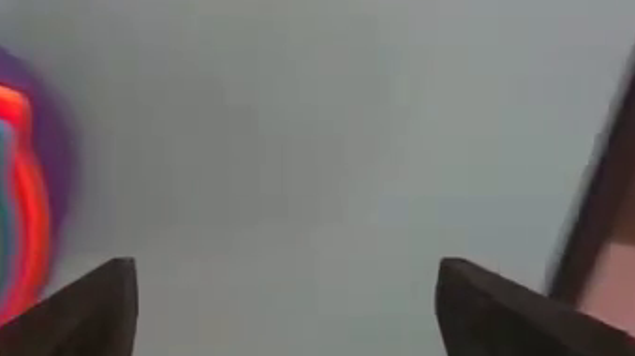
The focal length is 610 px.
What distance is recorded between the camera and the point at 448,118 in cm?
19.4

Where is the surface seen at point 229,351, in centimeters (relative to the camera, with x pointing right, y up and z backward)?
(-3.0, -5.8, -20.2)

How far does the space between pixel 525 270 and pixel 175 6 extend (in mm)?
144

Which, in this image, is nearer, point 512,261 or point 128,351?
point 128,351

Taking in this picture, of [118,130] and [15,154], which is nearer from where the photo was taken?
[15,154]

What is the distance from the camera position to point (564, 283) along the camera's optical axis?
22.3cm

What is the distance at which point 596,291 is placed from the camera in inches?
8.98

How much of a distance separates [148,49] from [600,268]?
17.0cm

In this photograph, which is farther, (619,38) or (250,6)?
(619,38)

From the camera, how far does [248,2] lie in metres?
0.17

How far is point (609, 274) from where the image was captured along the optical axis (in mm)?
227

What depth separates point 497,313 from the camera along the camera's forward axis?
3.55 inches

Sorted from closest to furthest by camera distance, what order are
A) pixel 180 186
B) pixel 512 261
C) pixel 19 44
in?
pixel 19 44
pixel 180 186
pixel 512 261

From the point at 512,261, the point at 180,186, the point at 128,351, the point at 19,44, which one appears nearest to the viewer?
the point at 128,351

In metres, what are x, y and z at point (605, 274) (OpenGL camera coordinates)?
(0.099, -0.034, -0.226)

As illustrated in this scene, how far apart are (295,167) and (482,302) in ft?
0.33

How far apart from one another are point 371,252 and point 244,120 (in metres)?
0.06

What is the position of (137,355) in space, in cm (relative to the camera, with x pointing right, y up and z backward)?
(-6.0, -5.9, -19.4)

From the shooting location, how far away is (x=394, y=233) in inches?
7.94

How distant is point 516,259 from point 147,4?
5.72 inches

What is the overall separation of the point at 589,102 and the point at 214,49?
4.67 inches

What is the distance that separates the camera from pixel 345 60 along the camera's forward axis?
18.1 cm

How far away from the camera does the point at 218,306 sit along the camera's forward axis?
0.642 feet
